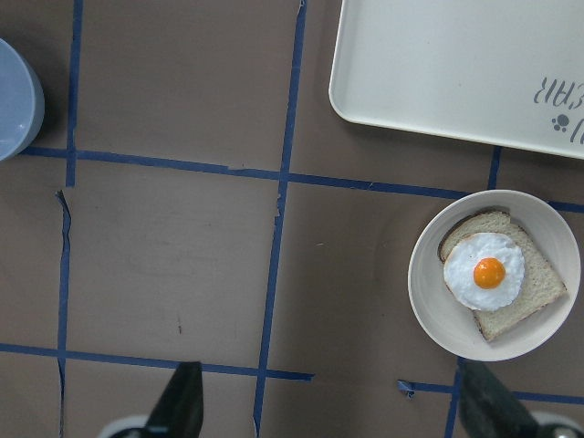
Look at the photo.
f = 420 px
### hmm, the bread... left of my hand or right?
Right

### Give the along-axis distance from the fingertip plane to the bread. A rough figure will do.
About 13 in

